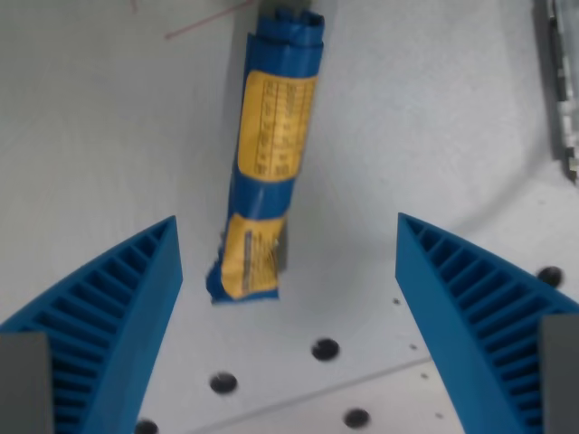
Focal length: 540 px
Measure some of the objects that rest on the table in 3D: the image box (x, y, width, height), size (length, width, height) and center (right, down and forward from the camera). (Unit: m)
blue rolled plastic wrapper: [206, 8, 119, 295]; [0.150, 0.036, 0.037]; [-0.013, -0.025, 0.276] m

